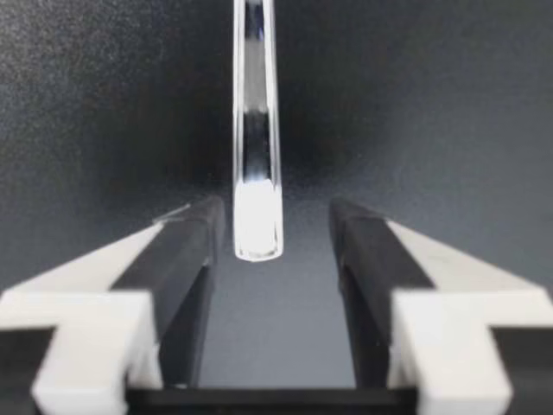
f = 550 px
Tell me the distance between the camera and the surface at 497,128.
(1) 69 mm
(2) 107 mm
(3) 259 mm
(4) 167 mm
4
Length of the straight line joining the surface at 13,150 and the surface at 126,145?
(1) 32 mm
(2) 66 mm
1
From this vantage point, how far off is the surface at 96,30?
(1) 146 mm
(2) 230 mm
1
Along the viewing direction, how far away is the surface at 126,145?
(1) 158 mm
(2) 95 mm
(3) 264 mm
1
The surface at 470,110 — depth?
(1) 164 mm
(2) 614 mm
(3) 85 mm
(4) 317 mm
1
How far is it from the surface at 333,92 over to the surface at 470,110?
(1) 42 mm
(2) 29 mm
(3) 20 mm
1
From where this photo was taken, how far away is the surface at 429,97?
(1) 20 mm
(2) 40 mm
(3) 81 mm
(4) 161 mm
4
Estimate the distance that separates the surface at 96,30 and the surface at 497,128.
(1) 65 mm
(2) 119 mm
2
